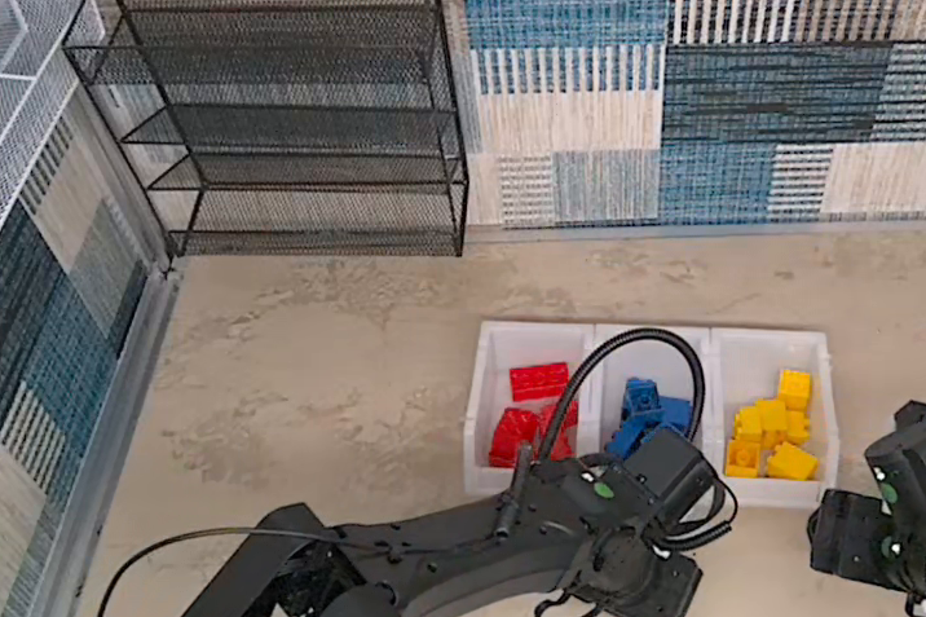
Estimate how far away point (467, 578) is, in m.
0.555
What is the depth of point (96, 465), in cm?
108.3
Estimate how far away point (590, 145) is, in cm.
117.3
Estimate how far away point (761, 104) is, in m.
1.135
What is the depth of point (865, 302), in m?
1.165
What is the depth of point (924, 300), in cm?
115.4
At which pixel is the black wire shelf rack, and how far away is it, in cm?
(264, 109), 111.8 cm
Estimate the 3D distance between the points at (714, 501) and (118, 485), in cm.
64.8
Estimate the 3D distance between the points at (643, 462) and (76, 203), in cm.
75.3
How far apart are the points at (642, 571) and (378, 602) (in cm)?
31.0
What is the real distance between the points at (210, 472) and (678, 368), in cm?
52.7
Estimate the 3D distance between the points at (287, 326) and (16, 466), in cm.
31.2
